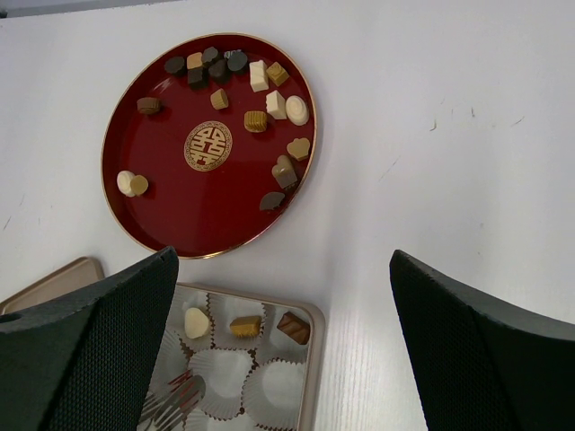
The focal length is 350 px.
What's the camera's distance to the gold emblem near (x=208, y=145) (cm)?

46.1 cm

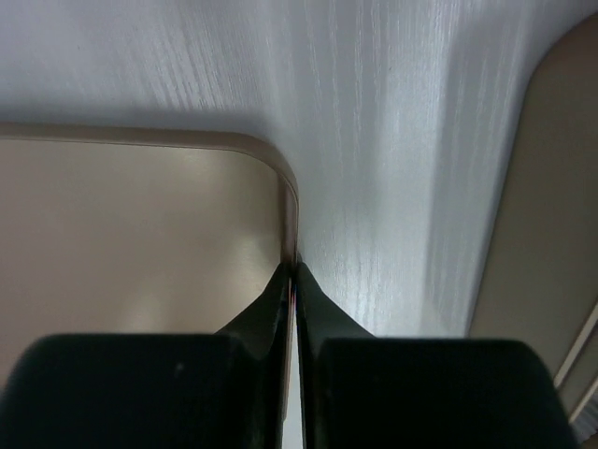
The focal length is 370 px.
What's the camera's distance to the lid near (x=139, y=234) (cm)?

13.3 cm

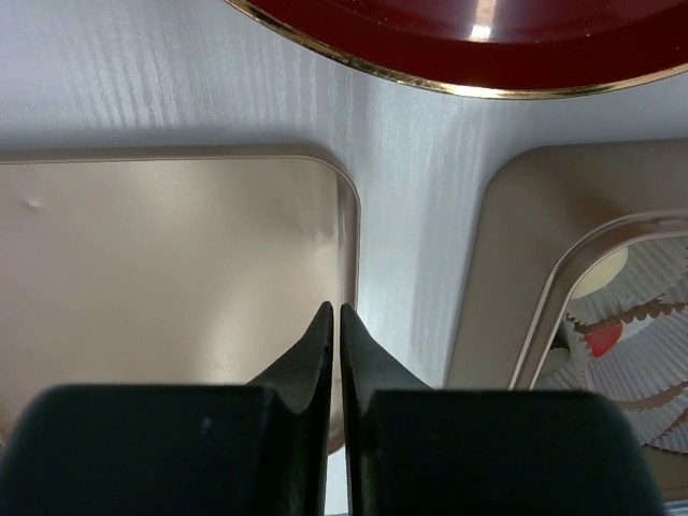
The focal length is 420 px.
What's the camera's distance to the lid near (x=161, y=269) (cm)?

17.1 cm

